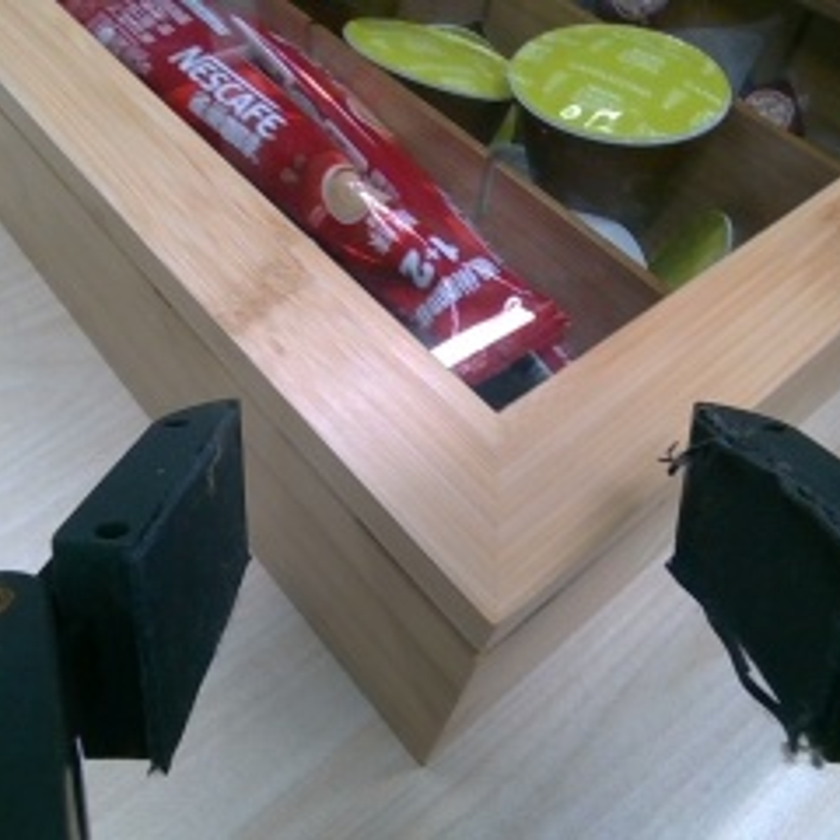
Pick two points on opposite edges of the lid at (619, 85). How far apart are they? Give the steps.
Real size ~ 5.3 cm
Edges: (512, 85), (729, 85)
Size in the image = 729 - 512 = 217 px
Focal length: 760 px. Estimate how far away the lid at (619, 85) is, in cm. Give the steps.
Distance from the camera = focal length * real size / size in the image = 760 * 5.3 / 217 = 18.6 cm
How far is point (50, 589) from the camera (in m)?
0.07
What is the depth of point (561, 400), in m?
0.12
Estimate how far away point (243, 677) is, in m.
0.17
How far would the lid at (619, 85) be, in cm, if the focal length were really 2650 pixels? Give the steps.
Distance from the camera = focal length * real size / size in the image = 2650 * 5.3 / 217 = 64.7 cm
